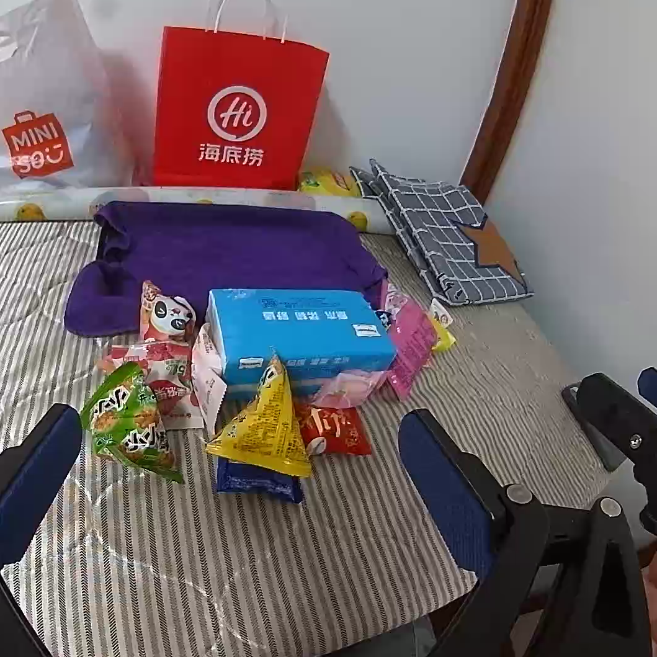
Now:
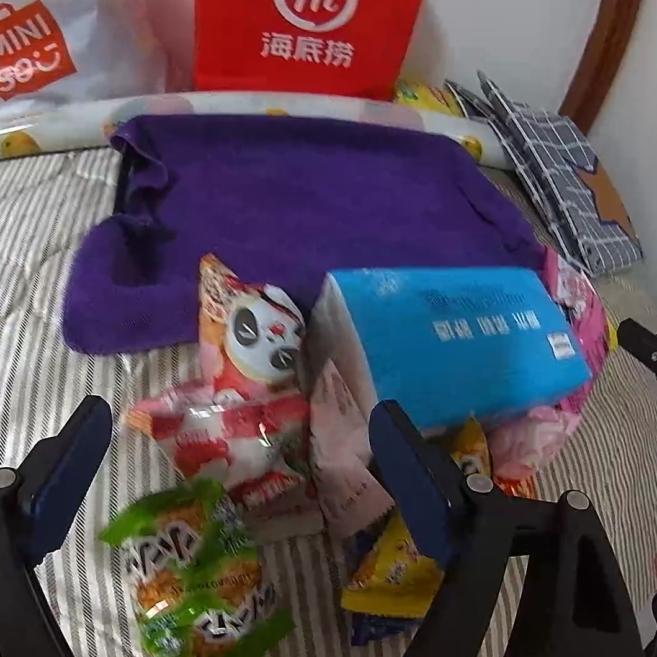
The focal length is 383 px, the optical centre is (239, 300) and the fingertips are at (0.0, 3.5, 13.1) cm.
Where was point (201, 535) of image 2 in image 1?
[129, 392]
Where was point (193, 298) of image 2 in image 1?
[138, 303]
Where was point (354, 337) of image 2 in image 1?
[216, 317]
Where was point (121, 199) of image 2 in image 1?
[100, 254]
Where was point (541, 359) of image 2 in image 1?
[343, 335]
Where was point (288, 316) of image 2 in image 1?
[183, 307]
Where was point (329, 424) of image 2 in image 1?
[199, 355]
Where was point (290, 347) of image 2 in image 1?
[182, 319]
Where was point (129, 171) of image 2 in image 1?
[105, 238]
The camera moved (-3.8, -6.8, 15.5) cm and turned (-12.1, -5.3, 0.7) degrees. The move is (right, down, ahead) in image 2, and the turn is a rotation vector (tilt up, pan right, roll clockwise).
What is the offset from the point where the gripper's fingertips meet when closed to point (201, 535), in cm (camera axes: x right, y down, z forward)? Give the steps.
Same point in image 1: (129, 392)
Lens distortion: too large to triangulate
Estimated depth ~ 10.8 cm
Right of the camera ~ -1.3 cm
Down from the camera ~ 7.7 cm
From the fingertips = (right, down, depth) - fingertips = (-1.3, 7.7, 10.8) - (0.0, 3.5, 13.1) = (-1.3, 4.2, -2.3) cm
Would the fingertips close on that exact spot? no
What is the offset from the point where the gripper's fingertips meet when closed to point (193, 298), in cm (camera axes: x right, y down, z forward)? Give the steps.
Same point in image 1: (138, 303)
Lens distortion: small
With the camera's turn undone = (138, 303) rotated by (12.1, 5.3, -0.7) degrees = (173, 223)
Shift in y = 223 - 298 = -75 px
Pixels from centre = 223 - 300 = -77 px
Depth = (focal length * move down - pixels from centre * move ahead) / shift = (383 * (-6.8) - (-77) * 15.5) / (-75) = (-2604.4 - (-1193.5)) / (-75) = -1410.9 / (-75) = 18.8 cm
Right of the camera = (x - centre x) * depth / focal length = (193 - 239) * 18.8 / 383 = -2.3 cm
Down from the camera = (y - centre y) * depth / focal length = (298 - 300) * 18.8 / 383 = -0.1 cm
From the fingertips = (right, down, depth) - fingertips = (-2.3, -0.1, 18.8) - (0.0, 3.5, 13.1) = (-2.3, -3.6, 5.7) cm
Would the fingertips close on that exact spot? no
